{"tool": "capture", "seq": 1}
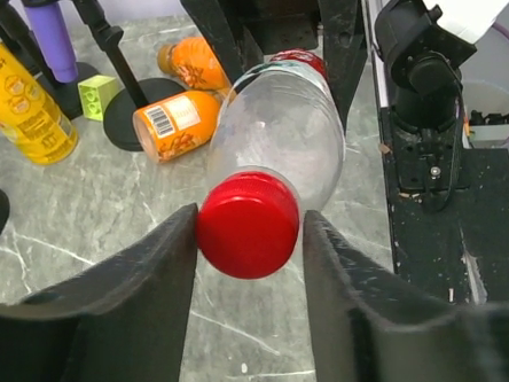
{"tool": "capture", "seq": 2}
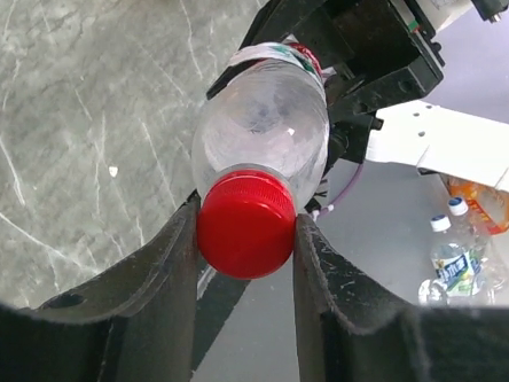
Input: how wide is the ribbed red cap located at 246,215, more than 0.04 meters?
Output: No
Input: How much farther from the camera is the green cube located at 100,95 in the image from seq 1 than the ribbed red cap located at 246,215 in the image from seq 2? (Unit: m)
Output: 0.440
